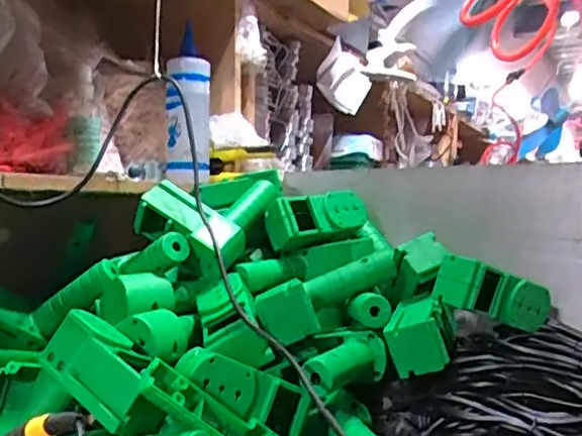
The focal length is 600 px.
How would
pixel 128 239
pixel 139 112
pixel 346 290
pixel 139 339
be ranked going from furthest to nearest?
pixel 139 112 → pixel 128 239 → pixel 346 290 → pixel 139 339

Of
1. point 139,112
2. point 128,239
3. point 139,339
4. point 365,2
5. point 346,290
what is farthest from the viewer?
point 365,2

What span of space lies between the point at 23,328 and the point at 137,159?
30.9cm

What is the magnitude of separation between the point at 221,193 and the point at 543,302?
1.320 feet

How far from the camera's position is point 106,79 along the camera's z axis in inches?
33.50

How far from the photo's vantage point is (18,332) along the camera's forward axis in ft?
2.066

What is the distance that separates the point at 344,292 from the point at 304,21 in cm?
58.9

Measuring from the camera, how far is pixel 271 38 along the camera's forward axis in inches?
41.60

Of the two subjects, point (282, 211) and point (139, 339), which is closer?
point (139, 339)

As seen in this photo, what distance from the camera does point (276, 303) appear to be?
56.7 cm

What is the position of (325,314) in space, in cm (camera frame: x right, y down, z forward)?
(4.1, 11.4, 71.5)

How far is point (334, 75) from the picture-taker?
44.93 inches

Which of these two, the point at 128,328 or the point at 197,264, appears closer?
the point at 128,328

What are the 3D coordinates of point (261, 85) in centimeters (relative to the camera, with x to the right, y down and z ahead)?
(-5.2, -23.4, 106.2)

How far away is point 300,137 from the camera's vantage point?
1.118m

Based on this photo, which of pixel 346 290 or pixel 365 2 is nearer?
pixel 346 290

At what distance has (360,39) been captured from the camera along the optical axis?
4.055 ft

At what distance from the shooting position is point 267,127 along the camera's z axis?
1.081 metres

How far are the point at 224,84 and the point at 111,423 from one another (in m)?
0.565

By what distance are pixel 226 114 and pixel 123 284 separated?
381 mm

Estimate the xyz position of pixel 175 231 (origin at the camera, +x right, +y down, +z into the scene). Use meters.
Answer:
(-0.123, 0.015, 0.642)

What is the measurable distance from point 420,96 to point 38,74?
1.413 metres

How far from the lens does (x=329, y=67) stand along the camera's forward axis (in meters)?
1.130
